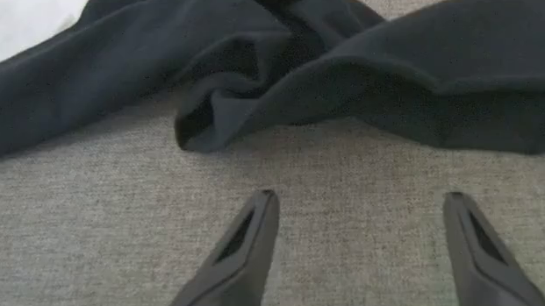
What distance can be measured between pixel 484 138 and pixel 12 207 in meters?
0.158

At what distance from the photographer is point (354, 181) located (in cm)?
13.7

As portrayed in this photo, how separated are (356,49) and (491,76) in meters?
0.040

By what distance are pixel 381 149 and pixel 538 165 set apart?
0.165 ft

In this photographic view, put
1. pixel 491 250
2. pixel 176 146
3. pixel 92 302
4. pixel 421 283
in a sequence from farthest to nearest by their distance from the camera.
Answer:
pixel 176 146
pixel 92 302
pixel 421 283
pixel 491 250

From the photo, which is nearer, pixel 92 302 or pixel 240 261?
pixel 240 261

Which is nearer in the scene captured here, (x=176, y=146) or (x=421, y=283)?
(x=421, y=283)

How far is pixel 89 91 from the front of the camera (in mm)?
163

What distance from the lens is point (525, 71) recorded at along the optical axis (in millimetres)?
113

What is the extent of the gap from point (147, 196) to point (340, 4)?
0.304 feet

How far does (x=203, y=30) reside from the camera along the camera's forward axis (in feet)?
0.500

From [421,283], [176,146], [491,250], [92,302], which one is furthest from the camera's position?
[176,146]

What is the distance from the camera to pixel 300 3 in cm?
15.7

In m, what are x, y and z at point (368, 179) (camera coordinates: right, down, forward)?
(0.030, 0.009, 0.136)

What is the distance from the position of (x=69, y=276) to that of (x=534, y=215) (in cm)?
13.9

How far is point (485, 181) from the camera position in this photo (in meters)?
0.125

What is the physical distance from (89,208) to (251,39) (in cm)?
7.6

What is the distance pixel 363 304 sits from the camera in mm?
115

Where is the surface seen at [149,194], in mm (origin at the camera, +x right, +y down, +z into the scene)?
(-40, 14, 154)

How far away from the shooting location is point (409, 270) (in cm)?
11.6

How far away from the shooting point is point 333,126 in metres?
0.152

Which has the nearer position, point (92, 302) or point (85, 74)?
point (92, 302)

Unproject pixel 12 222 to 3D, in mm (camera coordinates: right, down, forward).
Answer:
(-84, 23, 161)
